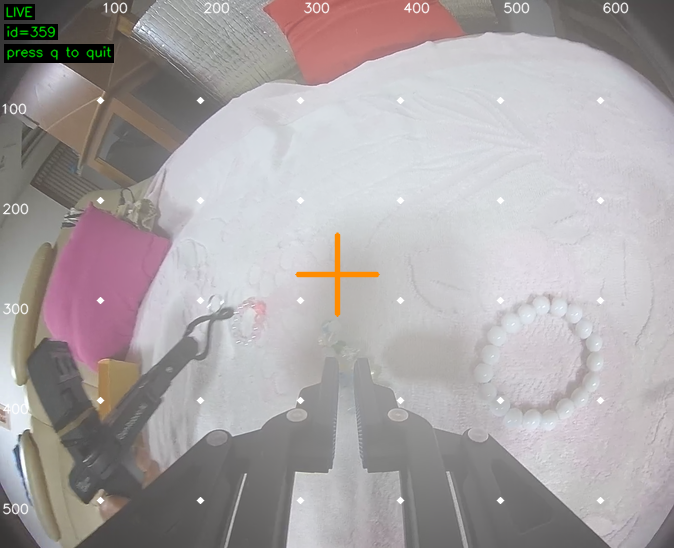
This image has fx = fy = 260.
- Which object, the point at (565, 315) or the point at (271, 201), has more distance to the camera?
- the point at (271, 201)
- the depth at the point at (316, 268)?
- 18.4 centimeters
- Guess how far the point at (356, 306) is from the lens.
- 15.7 centimeters
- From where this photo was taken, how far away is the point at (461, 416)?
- 10.6 centimeters
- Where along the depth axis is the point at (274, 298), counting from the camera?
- 20.0 centimeters
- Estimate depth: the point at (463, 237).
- 13.1 centimeters
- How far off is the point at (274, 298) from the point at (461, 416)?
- 15.6 centimeters
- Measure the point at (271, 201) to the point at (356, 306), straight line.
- 17.0 centimeters
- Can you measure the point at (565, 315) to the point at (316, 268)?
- 15.9 centimeters
